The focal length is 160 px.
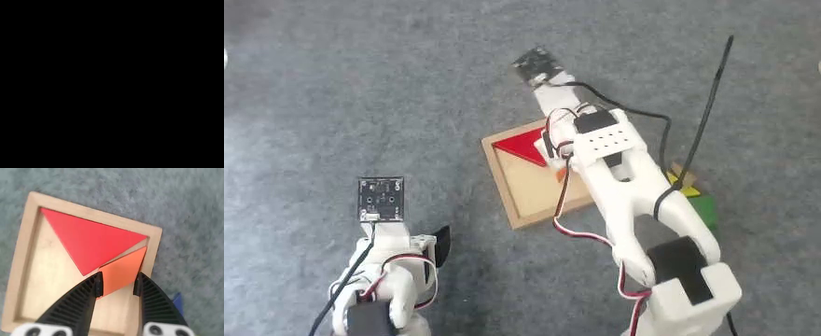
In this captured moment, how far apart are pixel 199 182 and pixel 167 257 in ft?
0.266

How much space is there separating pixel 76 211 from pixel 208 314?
169 mm

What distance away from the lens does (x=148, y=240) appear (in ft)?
0.490

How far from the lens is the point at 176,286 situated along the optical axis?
16.0 cm

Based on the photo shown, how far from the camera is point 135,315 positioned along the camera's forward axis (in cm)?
15.1

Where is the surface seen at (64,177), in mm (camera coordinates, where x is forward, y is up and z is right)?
(148, 67, -42)

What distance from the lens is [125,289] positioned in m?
0.155

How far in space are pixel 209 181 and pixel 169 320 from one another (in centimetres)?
14.8

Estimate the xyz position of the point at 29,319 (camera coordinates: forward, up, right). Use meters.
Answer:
(0.149, -0.064, -0.075)

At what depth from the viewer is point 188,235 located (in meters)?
0.160

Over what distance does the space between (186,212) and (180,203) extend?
10mm

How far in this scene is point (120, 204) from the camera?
6.02 inches

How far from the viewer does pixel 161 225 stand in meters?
0.157

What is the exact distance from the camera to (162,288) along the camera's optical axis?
0.159m

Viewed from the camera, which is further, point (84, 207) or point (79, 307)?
point (84, 207)

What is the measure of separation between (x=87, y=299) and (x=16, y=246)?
89 millimetres

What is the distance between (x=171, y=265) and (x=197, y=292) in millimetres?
40

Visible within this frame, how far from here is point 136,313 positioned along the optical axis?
151 mm

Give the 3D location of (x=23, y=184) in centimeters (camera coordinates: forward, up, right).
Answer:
(14.7, 6.1, -8.0)

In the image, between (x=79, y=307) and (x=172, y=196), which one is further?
(x=172, y=196)
